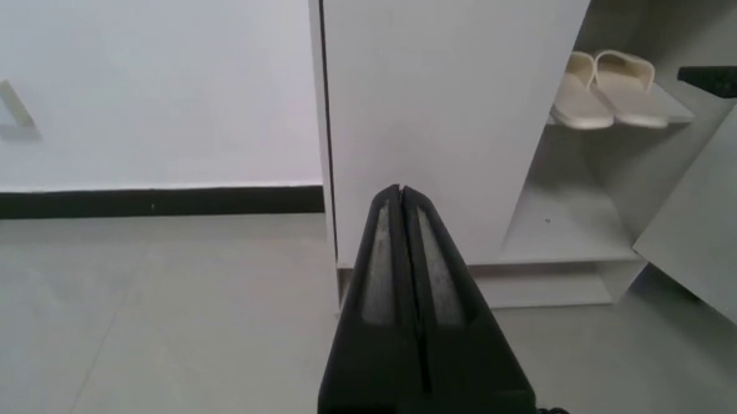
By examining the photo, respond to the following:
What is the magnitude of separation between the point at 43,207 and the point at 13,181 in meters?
0.07

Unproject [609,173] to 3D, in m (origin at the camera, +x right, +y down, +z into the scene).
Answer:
(0.456, -0.063, 0.766)

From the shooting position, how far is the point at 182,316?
2.444 ft

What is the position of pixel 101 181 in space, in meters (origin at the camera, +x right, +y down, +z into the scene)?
(-0.564, -0.054, 0.846)

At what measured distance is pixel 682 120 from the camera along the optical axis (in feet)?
1.87

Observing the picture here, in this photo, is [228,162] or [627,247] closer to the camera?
[627,247]

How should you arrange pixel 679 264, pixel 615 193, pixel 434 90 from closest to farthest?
pixel 434 90 → pixel 679 264 → pixel 615 193

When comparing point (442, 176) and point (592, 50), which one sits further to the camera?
point (592, 50)

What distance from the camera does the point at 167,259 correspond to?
830 mm

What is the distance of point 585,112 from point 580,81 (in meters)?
0.12

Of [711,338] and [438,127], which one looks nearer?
[438,127]

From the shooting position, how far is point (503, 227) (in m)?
0.62

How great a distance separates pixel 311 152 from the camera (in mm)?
832

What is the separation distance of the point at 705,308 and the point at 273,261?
88.4cm

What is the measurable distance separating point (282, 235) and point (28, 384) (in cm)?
49.7

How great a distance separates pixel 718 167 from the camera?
0.55 metres

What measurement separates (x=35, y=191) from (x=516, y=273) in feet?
3.37

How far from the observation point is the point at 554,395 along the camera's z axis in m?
0.67

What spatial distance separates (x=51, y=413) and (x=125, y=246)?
334 millimetres

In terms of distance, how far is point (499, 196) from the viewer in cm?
57.4

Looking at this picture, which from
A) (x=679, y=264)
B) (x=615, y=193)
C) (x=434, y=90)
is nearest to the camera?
(x=434, y=90)

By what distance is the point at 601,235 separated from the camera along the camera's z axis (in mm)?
714

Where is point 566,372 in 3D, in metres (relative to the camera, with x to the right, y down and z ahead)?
(0.349, 0.292, 0.703)
